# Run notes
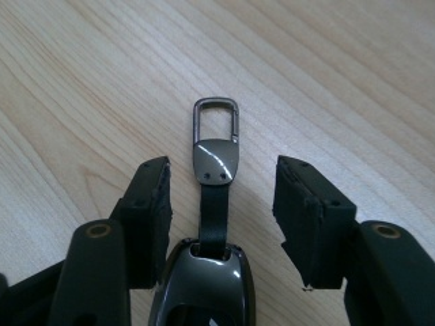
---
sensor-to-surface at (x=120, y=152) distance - 14.1 centimetres
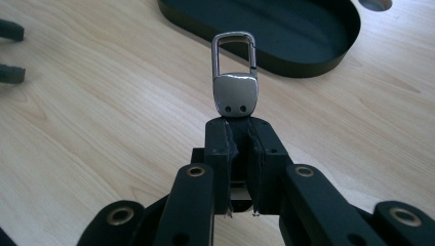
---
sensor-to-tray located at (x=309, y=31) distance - 30.9 centimetres
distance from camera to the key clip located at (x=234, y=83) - 9.9 centimetres
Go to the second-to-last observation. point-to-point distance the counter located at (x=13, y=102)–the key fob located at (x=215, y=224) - 12.5 centimetres
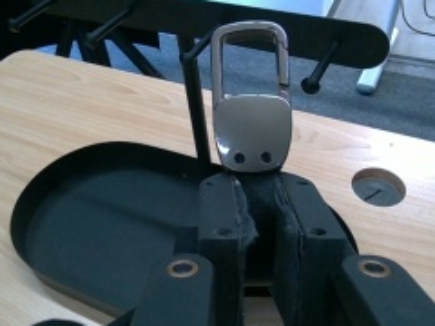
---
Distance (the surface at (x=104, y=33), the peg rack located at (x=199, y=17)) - 5.7 centimetres
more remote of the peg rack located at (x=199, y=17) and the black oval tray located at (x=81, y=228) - the black oval tray
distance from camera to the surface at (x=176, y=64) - 180.4 centimetres
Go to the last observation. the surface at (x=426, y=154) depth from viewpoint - 40.0 centimetres
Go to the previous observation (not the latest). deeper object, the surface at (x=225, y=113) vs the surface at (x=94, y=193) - the surface at (x=94, y=193)
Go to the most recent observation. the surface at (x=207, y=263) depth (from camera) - 7.2 centimetres
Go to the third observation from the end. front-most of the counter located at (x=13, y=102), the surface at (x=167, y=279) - the surface at (x=167, y=279)
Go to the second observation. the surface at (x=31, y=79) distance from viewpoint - 28.6 centimetres
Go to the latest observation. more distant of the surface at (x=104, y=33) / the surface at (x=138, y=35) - the surface at (x=138, y=35)
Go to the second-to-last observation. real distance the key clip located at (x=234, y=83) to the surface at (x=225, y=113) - 1.6 centimetres
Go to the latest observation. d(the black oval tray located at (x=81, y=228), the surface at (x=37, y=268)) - 6.0 centimetres
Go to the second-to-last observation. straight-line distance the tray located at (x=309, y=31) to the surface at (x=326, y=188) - 30.2 centimetres
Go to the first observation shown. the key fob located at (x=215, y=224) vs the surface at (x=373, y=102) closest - the key fob located at (x=215, y=224)
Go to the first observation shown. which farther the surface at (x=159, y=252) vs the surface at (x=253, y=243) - the surface at (x=253, y=243)
